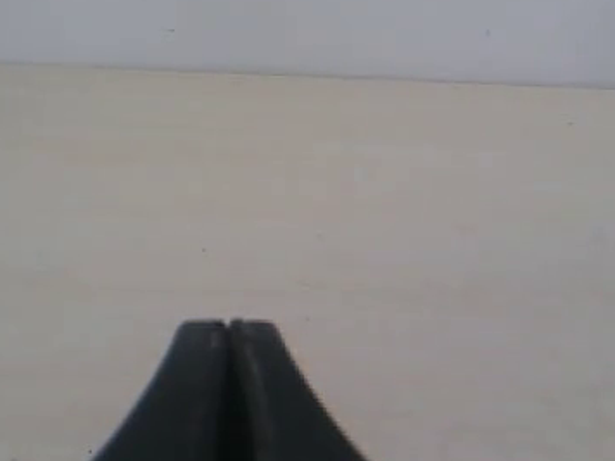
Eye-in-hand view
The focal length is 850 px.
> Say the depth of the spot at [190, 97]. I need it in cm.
64.4 centimeters.
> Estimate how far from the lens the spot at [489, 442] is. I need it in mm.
386 millimeters.
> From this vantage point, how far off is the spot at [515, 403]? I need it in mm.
408 millimeters.
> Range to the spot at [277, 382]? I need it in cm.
9.8 centimeters.
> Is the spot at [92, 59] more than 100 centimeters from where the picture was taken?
No.
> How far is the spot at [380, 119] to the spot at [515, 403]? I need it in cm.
28.4 centimeters.
